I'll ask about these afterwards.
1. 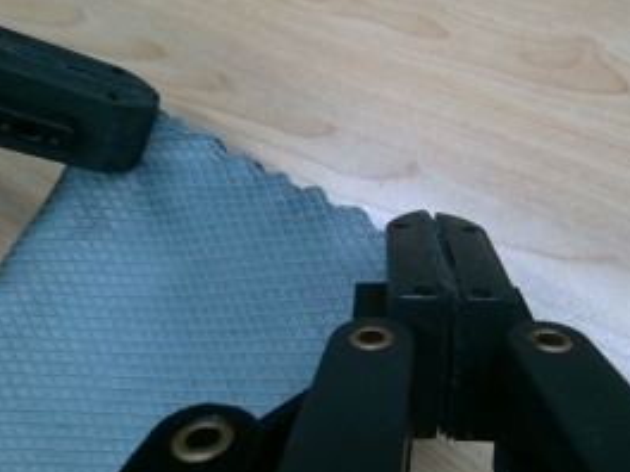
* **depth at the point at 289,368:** 5.2 in
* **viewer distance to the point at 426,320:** 3.0 in
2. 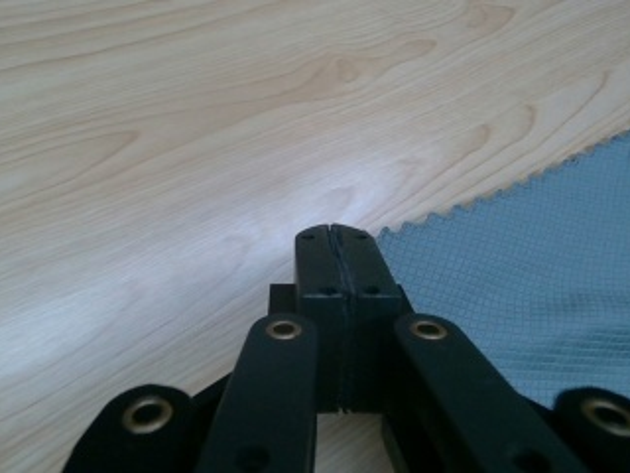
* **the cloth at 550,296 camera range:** 7.1 in
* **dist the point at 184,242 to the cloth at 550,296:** 5.8 in
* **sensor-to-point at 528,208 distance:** 7.8 in
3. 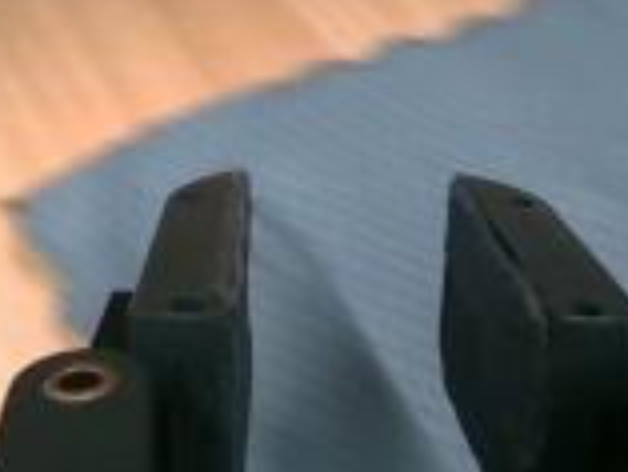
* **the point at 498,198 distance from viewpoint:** 3.7 in
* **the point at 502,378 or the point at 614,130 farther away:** the point at 614,130
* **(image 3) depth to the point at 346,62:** 6.0 in
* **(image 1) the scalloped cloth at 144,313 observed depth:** 5.9 in
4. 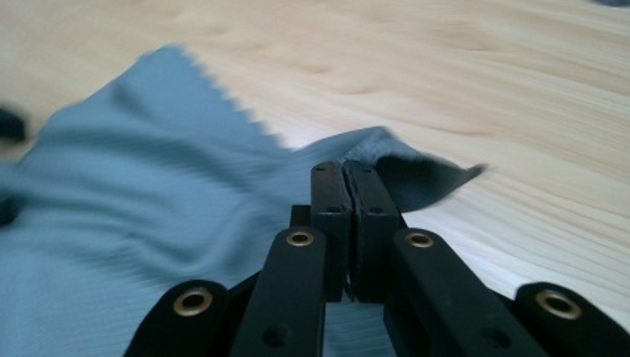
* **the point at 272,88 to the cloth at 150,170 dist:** 3.3 in
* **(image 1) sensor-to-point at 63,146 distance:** 5.6 in
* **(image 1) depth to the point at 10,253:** 6.3 in
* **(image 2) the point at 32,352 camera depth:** 5.1 in
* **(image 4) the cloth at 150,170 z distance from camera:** 7.0 in
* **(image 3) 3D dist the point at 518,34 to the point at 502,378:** 3.6 in
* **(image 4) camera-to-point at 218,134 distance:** 7.2 in
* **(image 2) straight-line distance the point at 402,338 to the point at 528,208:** 6.0 in
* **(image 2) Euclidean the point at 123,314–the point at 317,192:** 3.5 in
